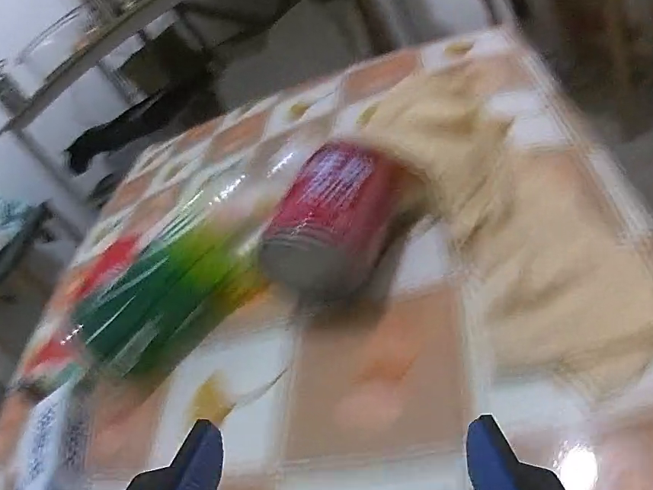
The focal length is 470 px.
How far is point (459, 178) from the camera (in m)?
0.341
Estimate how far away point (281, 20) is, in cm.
130.1
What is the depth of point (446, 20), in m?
1.464
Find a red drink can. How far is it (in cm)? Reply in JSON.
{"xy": [327, 232], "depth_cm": 26.3}
